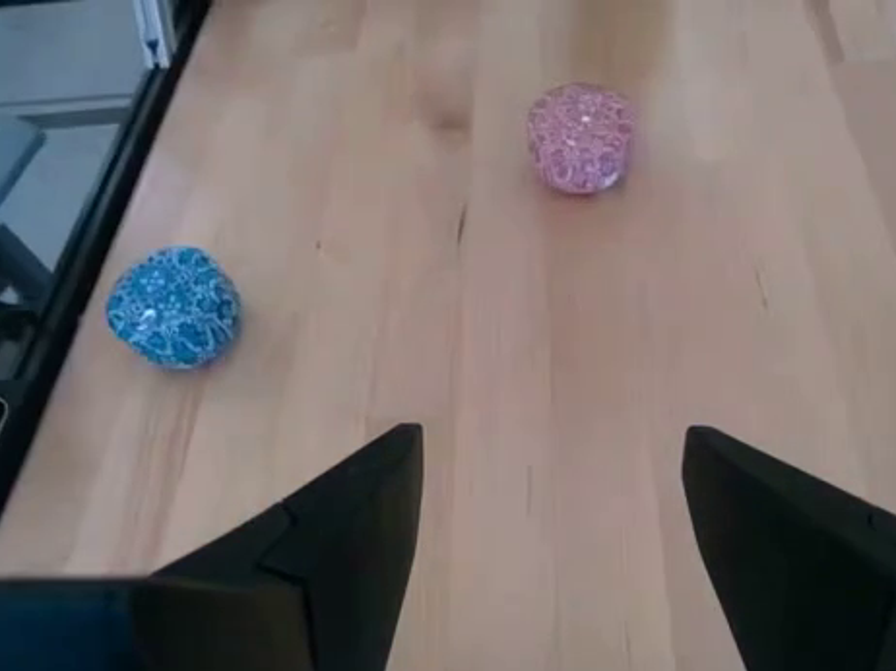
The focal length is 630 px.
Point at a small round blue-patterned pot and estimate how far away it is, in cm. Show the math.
Location: (175, 301)
Edge pixels: (134, 267), (219, 352)
Apparent size = √((219 - 134)² + (352 - 267)²) = 120 px
True size ≈ 6.4 cm
Distance = focal length · true size / apparent size = 630 · 6.4 / 120 = 33.6 cm
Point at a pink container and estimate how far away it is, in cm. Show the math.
Location: (578, 125)
Edge pixels: (581, 84), (581, 192)
Apparent size = 192 - 84 = 108 px
True size ≈ 6.3 cm
Distance = focal length · true size / apparent size = 630 · 6.3 / 108 = 36.8 cm
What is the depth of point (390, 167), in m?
0.410
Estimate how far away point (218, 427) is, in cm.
32.9
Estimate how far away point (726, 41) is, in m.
0.435
